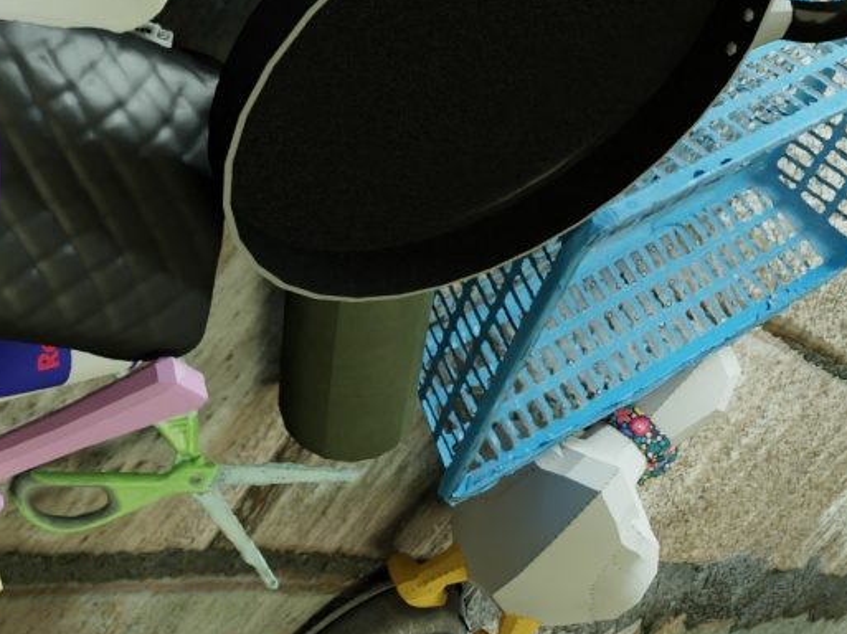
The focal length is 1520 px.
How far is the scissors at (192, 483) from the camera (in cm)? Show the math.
Edge pixels: (10, 492), (358, 471)
Actual size parallel to the image plane ≈ 16.8 cm
Size in the image = √((358 - 10)² + (492 - 471)²) = 349 px
Distance = focal length · actual size / size in the image = 1520 · 16.8 / 349 = 73.2 cm
